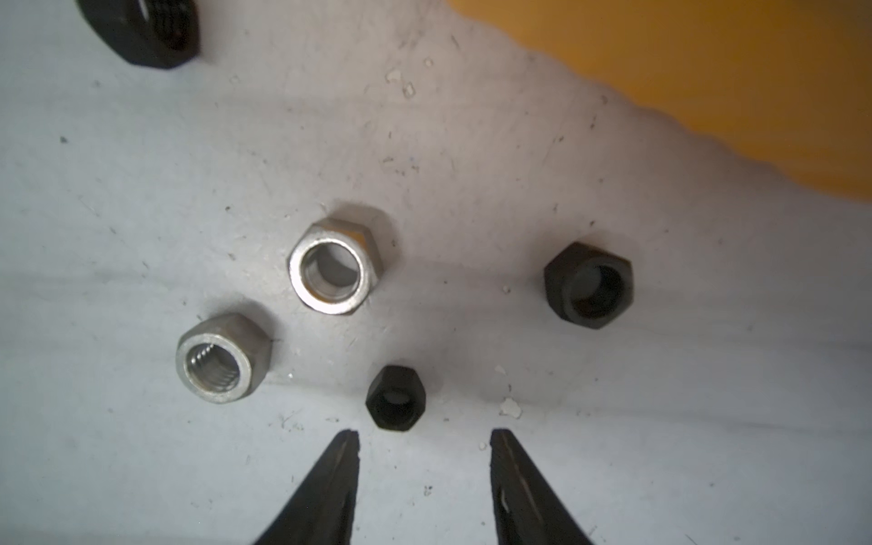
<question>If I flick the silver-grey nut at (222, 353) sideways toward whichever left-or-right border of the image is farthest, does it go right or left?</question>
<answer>Right</answer>
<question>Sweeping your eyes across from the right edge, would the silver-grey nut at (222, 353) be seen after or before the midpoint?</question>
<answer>After</answer>
